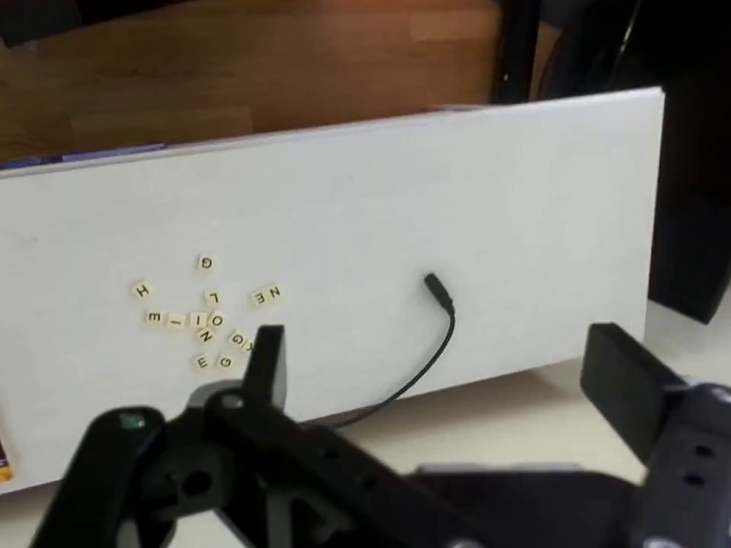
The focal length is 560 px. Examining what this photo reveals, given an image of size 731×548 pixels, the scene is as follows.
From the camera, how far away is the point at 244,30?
3.977ft

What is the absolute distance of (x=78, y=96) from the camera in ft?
3.790

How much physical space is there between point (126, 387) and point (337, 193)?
33.0 cm

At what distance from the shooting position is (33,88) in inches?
44.34

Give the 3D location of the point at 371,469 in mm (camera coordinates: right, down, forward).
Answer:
(1, 31, 89)

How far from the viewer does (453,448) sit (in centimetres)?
72.8

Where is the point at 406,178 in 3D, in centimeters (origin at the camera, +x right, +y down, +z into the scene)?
(4.7, -11.1, 65.5)

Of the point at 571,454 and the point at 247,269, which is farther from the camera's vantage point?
the point at 571,454

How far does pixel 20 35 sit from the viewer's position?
1.010 m

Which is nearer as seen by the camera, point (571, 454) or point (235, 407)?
point (235, 407)

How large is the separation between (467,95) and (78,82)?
2.943 ft

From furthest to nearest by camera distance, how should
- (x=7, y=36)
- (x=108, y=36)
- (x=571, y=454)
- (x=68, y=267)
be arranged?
1. (x=108, y=36)
2. (x=7, y=36)
3. (x=571, y=454)
4. (x=68, y=267)

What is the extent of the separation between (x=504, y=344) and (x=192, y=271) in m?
0.418

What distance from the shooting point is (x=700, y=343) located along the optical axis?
3.148 ft

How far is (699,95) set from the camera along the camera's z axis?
102.5cm

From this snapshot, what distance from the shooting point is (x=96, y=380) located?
24.21 inches

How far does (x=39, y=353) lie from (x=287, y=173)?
0.333 m

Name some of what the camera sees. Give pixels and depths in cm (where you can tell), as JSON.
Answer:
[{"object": "black power cord", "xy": [453, 323]}, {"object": "narrow white table", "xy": [489, 197], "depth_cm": 69.2}]
